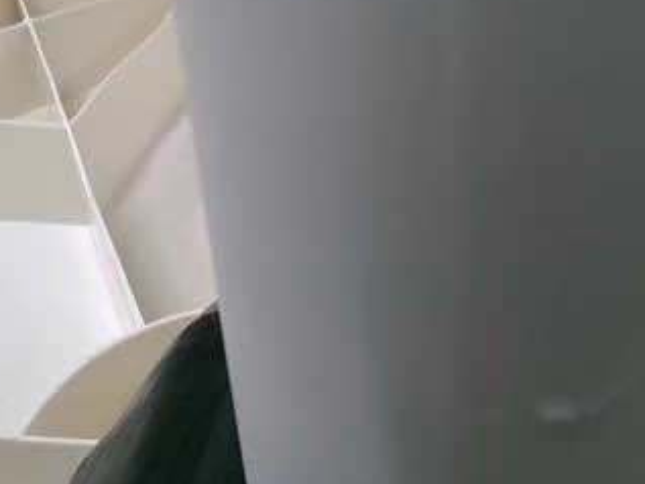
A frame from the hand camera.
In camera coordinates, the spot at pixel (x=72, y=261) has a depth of 0.231 meters.
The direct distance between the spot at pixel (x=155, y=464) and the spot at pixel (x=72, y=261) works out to 0.178 meters.
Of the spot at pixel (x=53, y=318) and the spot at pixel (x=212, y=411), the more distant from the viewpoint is the spot at pixel (x=53, y=318).
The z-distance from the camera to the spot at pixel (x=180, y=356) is 0.072 meters.
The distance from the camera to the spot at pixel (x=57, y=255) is 0.234 meters.
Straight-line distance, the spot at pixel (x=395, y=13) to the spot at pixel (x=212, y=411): 0.036 meters.
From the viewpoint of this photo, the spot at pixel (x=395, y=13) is 0.045 meters away.
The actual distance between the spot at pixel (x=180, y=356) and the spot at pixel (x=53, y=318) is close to 0.149 meters.
